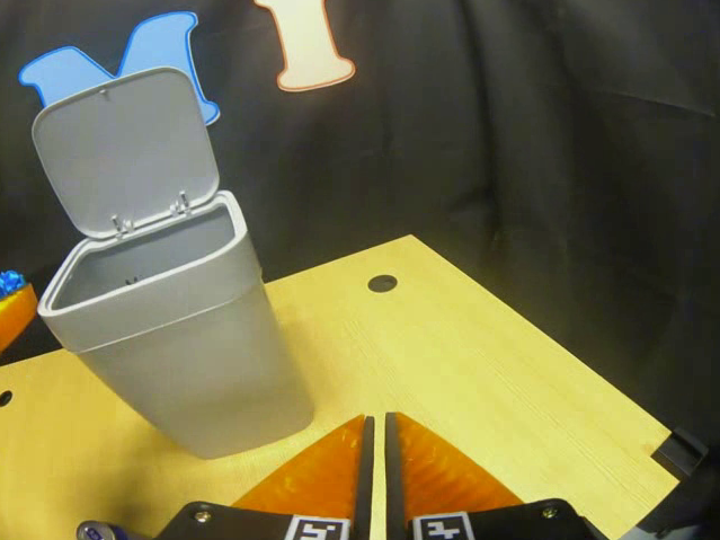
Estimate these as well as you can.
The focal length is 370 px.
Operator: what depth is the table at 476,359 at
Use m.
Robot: Around 0.488 m
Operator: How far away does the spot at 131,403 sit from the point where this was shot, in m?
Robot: Around 0.288 m
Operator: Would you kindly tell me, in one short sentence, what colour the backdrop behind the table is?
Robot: The backdrop is black.
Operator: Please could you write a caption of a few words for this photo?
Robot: Open bin on a wooden table
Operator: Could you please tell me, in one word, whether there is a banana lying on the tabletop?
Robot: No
